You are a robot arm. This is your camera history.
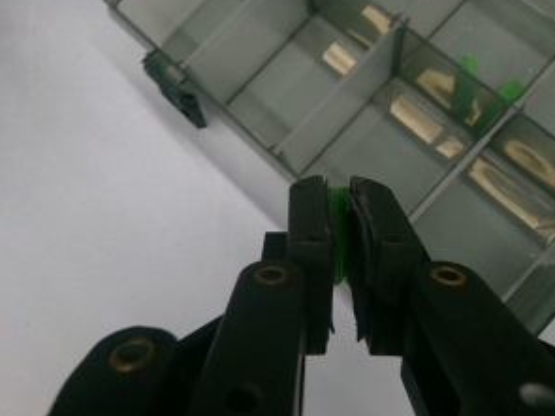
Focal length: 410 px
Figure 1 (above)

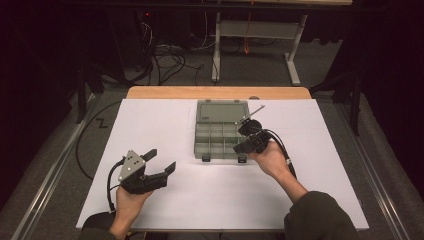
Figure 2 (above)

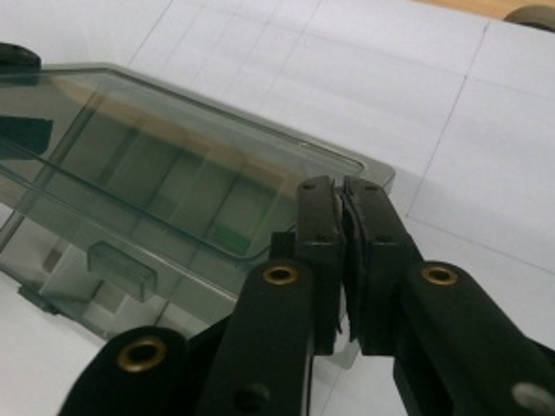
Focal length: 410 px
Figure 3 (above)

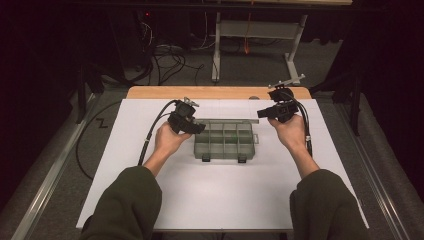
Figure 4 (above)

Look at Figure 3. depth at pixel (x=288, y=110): 27.9cm
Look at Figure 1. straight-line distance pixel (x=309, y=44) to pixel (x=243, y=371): 16.5cm
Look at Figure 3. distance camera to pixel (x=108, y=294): 26.5cm
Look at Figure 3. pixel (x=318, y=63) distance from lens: 28.5cm
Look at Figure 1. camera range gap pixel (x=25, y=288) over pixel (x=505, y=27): 3.0cm
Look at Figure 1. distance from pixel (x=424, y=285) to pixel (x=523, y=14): 16.1cm
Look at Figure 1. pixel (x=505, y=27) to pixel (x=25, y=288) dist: 24.6cm
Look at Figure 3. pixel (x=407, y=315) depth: 7.1cm
